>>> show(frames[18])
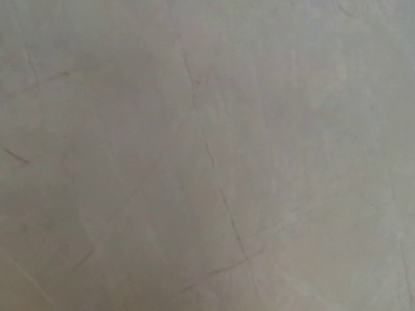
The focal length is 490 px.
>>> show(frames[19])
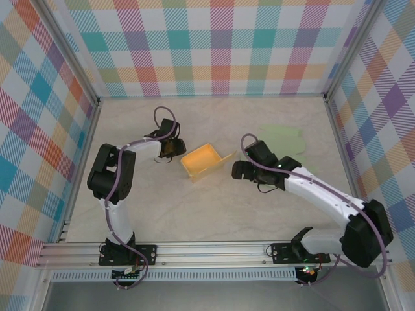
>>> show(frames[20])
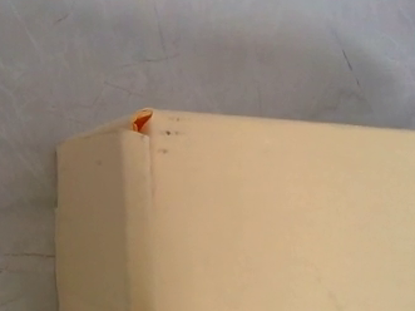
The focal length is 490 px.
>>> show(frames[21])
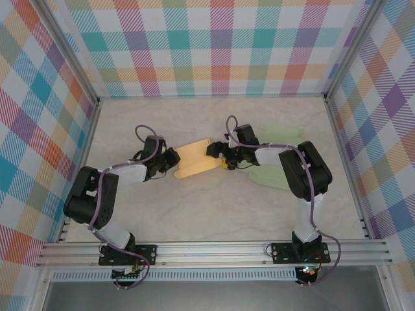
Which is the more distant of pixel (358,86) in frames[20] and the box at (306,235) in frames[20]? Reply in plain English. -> Checking pixel (358,86) in frames[20] against the box at (306,235) in frames[20], the farther from the camera turns out to be pixel (358,86) in frames[20].
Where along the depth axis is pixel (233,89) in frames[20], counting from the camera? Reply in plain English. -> The z-distance from the camera to pixel (233,89) in frames[20] is 0.17 m.
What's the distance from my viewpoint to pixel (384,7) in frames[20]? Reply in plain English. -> From the lens, pixel (384,7) in frames[20] is about 0.24 m away.
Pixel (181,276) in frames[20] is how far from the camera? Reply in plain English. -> The distance between the lens and pixel (181,276) in frames[20] is 0.10 m.
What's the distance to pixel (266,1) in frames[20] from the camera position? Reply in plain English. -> The range from the camera to pixel (266,1) in frames[20] is 0.18 m.
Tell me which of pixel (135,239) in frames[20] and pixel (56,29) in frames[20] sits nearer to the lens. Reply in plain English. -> Checking pixel (135,239) in frames[20] against pixel (56,29) in frames[20], the one with less depth is pixel (135,239) in frames[20].
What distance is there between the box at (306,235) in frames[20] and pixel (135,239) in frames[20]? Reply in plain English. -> Taking depth into account, the box at (306,235) in frames[20] and pixel (135,239) in frames[20] are 0.05 m apart.
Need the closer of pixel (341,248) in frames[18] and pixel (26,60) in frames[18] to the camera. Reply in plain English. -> Of pixel (341,248) in frames[18] and pixel (26,60) in frames[18], nearest the camera position is pixel (26,60) in frames[18].
